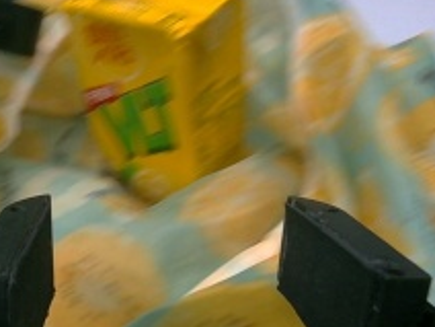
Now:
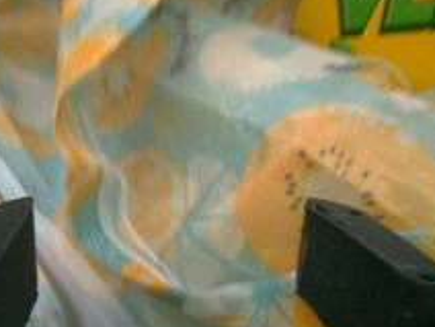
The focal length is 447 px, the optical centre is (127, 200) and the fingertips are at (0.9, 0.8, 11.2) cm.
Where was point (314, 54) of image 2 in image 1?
[87, 184]
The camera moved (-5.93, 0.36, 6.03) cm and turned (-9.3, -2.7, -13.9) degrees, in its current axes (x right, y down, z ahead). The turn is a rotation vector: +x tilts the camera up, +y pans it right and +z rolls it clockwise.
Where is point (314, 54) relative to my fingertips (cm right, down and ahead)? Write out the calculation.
In image 1: (87, 184)
Lens distortion: small
Without the rotation = (87, 184) rotated by (9.3, 2.7, 13.9) degrees = (121, 104)
Shift in x = 121 - 314 = -193 px
Pixels from centre = 121 - 127 = -6 px
Depth = (focal length * move right - pixels from centre * move ahead) / shift = (447 * (-5.93) - (-6) * 6.03) / (-193) = (-2650.71 - (-36.18)) / (-193) = -2614.53 / (-193) = 13.5 cm
Right of the camera = (x - centre x) * depth / focal length = (314 - 127) * 13.5 / 447 = 5.6 cm
Down from the camera = (y - centre y) * depth / focal length = (54 - 200) * 13.5 / 447 = -4.4 cm
Offset = (right, down, depth) - fingertips = (5.6, -4.4, 13.5) - (0.9, 0.8, 11.2) = (4.7, -5.2, 2.3) cm
Would closing now pinch that exact spot? no
